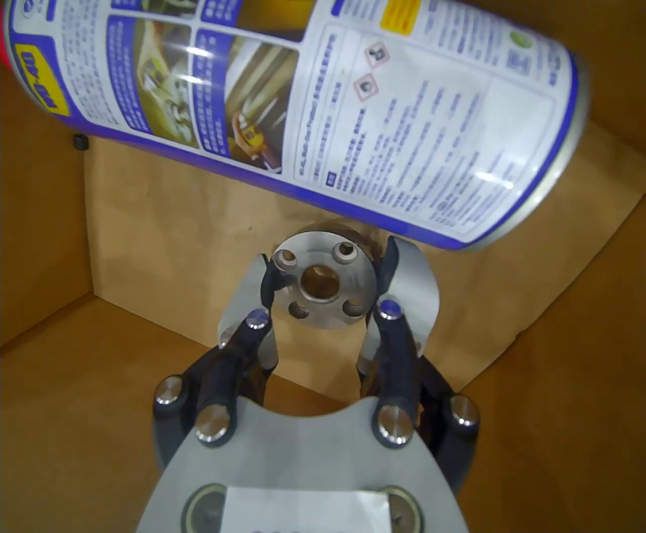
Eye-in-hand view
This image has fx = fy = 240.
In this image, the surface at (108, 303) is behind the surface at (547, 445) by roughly 0.089 m.
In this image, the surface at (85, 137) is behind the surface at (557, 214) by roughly 0.025 m.
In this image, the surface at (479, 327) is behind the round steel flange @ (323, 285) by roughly 0.031 m.
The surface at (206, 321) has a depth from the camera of 0.178 m.
